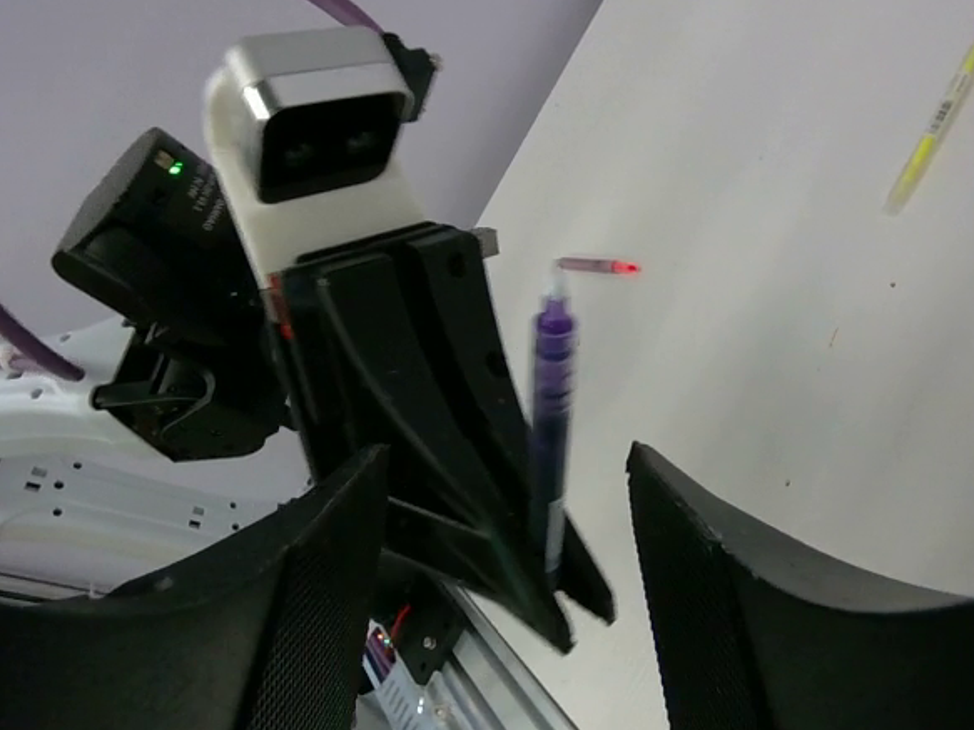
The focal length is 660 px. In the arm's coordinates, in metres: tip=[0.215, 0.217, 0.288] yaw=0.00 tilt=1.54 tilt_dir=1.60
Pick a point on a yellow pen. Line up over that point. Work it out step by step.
Yellow pen: at (964, 77)
Where the gripper would land: (537, 473)
Error right in the image ≈ 0.150 m
Error up in the image ≈ 0.326 m
Image right, in the arm's axes = (cos(yaw), sin(yaw)) = (cos(0.00), sin(0.00)) = (1.000, 0.000)
Image up, in the arm's axes = (-sin(yaw), cos(yaw)) = (0.000, 1.000)
Move = error right × image right + error up × image up = 0.150 × (1.000, 0.000) + 0.326 × (0.000, 1.000) = (0.150, 0.326) m
New position = tip + move = (0.215, 0.217) + (0.150, 0.326) = (0.365, 0.543) m
Length of the move = √(0.150² + 0.326²) = 0.359 m
Already lined up (within 0.02 m)? 0.359 ≥ 0.02, so no
